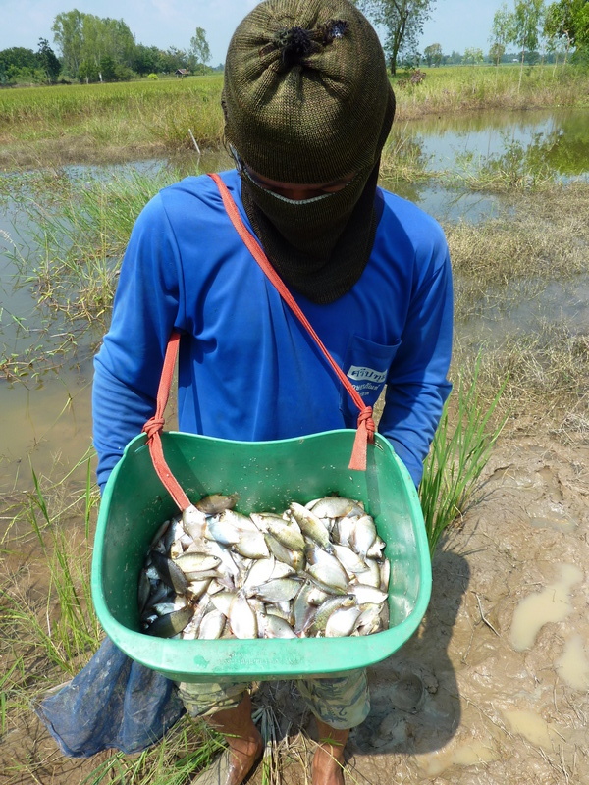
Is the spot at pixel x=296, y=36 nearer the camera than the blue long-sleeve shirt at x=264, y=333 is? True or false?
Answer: True.
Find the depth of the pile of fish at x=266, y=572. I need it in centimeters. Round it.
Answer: Approximately 85cm.
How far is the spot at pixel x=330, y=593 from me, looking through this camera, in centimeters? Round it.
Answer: Estimated at 84cm.
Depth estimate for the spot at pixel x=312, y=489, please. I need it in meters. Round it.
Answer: Close to 0.93m.
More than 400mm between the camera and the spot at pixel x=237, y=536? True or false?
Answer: True.
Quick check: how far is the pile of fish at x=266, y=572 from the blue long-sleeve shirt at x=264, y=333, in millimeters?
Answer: The distance is about 341mm.
